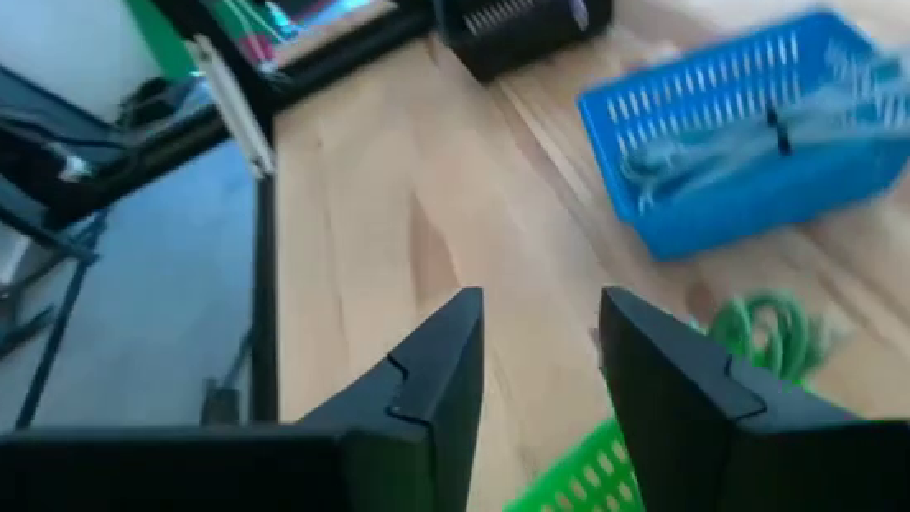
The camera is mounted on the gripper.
Estimate how far from the lens the blue basket located at (713, 89) is. Say it as you would aloud. Thirty-three centimetres
You're trying to reach the green basket located at (589, 484). Move left or right? Right
How far in front of the tool tip does the green basket located at (589, 484) sit along the tool axis, ignoring sideways offset? Say it as you would aloud. Six centimetres
I need to point straight at the blue basket located at (713, 89). How much left/right, how much up/down? Say it as you would aloud. Right: twelve centimetres / up: one centimetre
Is it an upward or downward move in the gripper's image to point at the green basket located at (589, 484)? Down
